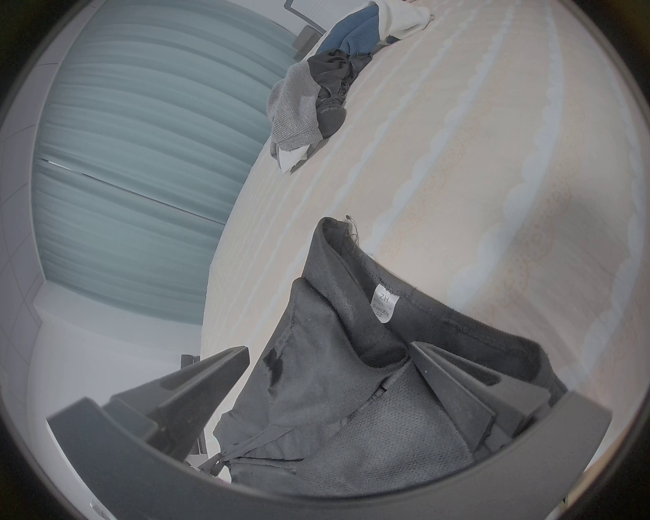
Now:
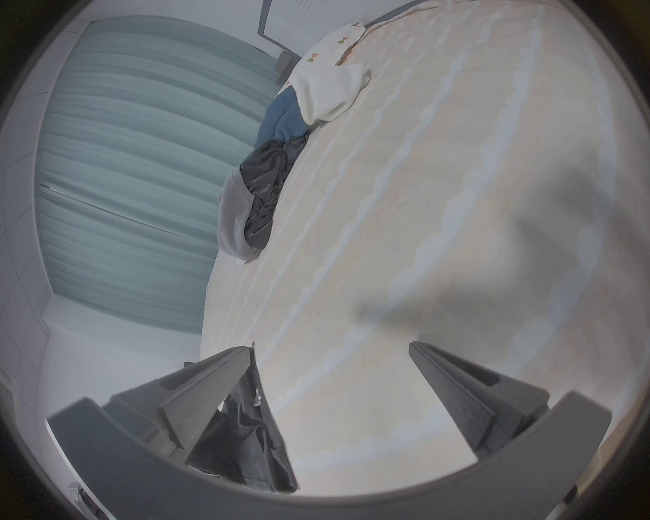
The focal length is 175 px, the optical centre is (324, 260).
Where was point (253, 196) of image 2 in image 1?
[319, 86]
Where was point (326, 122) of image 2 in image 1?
[397, 40]
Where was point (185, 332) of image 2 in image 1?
[183, 323]
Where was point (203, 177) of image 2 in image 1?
[214, 146]
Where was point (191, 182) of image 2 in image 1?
[200, 152]
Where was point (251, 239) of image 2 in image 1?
[323, 115]
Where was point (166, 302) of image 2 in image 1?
[165, 288]
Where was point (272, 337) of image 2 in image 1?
[409, 169]
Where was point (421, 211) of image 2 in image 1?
out of view
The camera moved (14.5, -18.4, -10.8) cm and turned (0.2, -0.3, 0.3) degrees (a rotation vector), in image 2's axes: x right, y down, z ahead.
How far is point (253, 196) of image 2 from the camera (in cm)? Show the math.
Match in image 1: (319, 86)
Lens distortion: too large to triangulate
Estimated depth ≈ 35.3 cm
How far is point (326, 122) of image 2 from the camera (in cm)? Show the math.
Match in image 1: (397, 40)
Lens distortion: too large to triangulate
Estimated depth ≈ 29.8 cm
